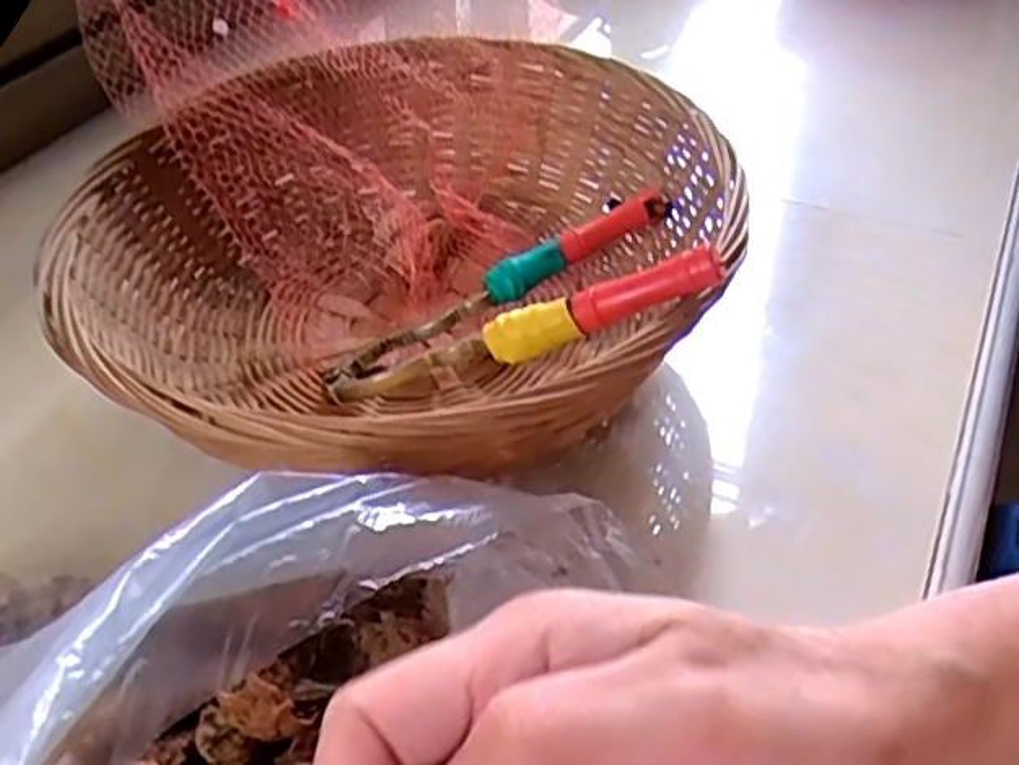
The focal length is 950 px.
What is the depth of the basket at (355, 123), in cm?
39.5
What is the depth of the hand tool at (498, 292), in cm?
40.0
